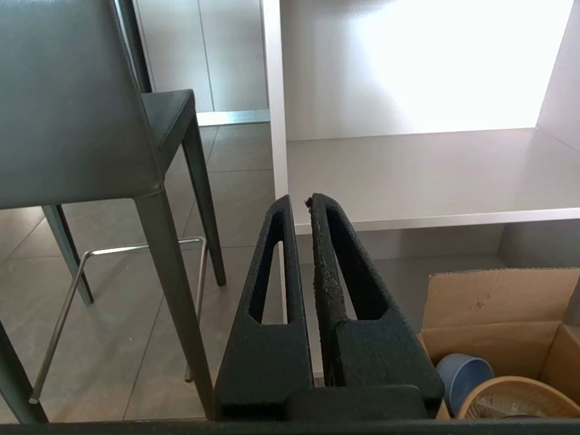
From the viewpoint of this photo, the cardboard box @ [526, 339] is 68.3 cm away.
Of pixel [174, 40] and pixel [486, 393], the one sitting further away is pixel [174, 40].
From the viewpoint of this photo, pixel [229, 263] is 120.4 cm away.
